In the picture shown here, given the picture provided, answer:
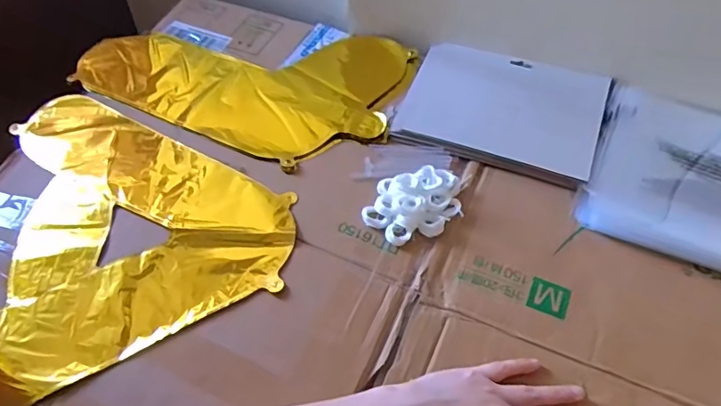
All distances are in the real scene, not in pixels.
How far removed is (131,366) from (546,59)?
60.3 cm

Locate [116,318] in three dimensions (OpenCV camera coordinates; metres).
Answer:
(-0.232, 0.109, 0.444)

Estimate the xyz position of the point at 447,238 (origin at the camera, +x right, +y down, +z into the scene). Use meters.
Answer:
(0.083, 0.036, 0.522)

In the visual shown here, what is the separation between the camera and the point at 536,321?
47.6 cm

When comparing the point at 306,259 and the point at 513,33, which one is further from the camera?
the point at 513,33

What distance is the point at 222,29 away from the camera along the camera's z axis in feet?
2.401

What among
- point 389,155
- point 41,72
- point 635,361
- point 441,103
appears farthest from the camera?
point 41,72

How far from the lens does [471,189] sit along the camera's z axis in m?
0.558

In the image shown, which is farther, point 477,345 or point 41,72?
point 41,72

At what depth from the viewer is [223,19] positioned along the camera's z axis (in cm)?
74.9

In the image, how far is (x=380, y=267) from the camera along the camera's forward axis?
0.496m

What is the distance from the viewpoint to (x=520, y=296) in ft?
1.608

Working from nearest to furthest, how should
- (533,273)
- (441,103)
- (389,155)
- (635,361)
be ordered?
(635,361) → (533,273) → (389,155) → (441,103)

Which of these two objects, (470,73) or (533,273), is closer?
(533,273)

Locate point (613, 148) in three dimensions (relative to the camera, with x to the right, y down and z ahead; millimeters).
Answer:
(258, -54, 585)

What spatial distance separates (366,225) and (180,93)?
311mm

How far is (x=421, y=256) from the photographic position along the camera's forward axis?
1.665 feet

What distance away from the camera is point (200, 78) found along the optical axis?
65.6 centimetres

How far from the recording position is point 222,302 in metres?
0.455

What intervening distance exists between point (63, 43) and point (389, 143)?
23.56 inches

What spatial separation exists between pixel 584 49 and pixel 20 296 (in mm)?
697

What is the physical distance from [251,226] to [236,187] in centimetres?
6.0

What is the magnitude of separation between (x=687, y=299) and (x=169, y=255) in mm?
478
